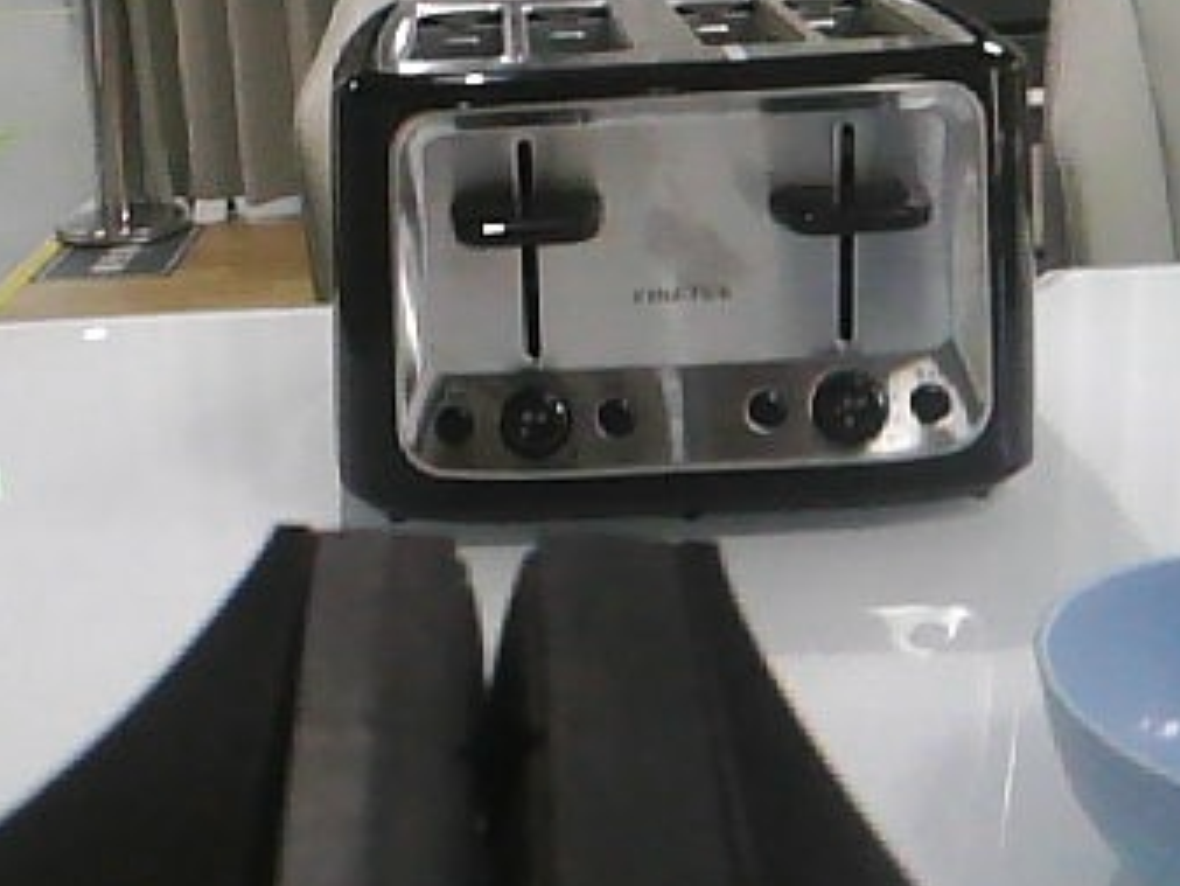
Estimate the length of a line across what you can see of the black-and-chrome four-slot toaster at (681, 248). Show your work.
Actual size ≈ 25.0 cm
Opposite edges: (339, 261), (1028, 235)
Size in pixels = sqrt((1028 - 339)^2 + (261 - 235)^2) = 689 px
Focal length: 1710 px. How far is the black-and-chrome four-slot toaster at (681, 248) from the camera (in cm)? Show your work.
Distance from the camera = focal length * actual size / size in pixels = 1710 * 25.0 / 689 = 62.0 cm
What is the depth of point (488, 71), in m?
0.612
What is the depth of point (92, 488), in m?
0.712
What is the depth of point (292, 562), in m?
0.112
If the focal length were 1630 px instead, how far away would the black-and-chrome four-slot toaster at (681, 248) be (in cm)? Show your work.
Distance from the camera = focal length * actual size / size in pixels = 1630 * 25.0 / 689 = 59.1 cm
